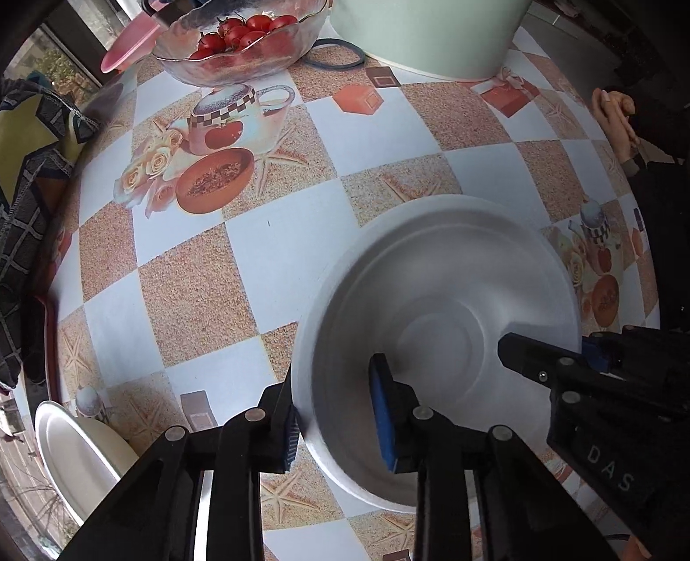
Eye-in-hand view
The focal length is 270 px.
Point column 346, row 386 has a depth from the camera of 11.0 centimeters.
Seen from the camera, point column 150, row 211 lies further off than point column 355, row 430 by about 3.7 centimeters.
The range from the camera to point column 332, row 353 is 10.4 centimeters.
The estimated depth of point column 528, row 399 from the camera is 10.7 centimeters.
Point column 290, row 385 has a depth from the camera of 9.2 centimeters.
